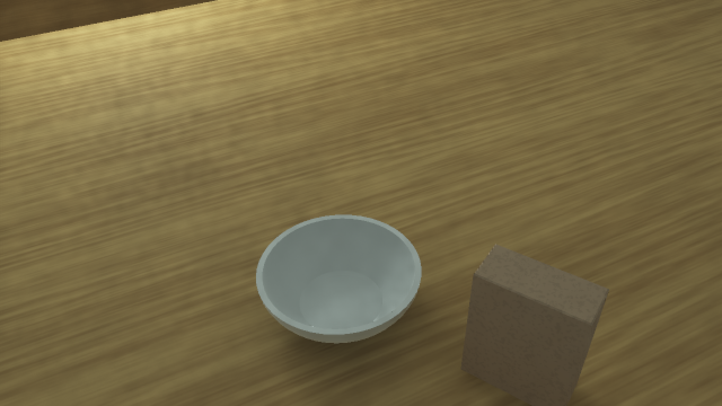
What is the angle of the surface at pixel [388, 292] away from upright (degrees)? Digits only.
49
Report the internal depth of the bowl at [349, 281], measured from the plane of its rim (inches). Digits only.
1.2
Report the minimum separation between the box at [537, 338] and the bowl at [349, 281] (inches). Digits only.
1.5
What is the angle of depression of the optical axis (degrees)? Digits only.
40
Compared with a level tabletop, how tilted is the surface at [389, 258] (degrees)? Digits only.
53
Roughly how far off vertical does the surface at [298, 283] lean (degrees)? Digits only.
49
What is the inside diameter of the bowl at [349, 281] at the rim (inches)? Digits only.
3.8
